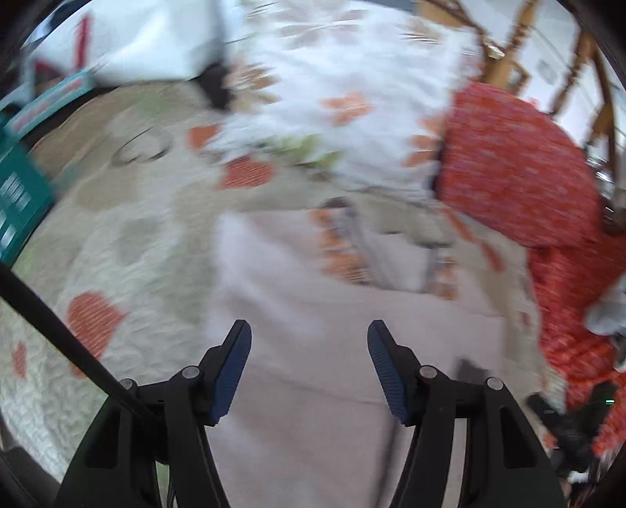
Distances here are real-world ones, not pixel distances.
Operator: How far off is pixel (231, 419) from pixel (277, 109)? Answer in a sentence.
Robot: A string stretched from pixel (277, 109) to pixel (231, 419) would measure 17.0 inches.
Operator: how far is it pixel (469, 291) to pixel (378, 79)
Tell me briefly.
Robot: Straight-line distance, pixel (469, 291) to pixel (378, 79): 15.1 inches.
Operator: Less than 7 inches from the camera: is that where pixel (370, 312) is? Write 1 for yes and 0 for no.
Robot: 0
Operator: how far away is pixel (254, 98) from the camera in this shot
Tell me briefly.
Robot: Pixel (254, 98) has a depth from the camera of 13.4 inches.
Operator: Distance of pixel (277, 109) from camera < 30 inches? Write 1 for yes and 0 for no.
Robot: 1
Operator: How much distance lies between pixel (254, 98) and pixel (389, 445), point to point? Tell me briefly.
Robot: The distance from pixel (254, 98) to pixel (389, 445) is 20.6 inches.
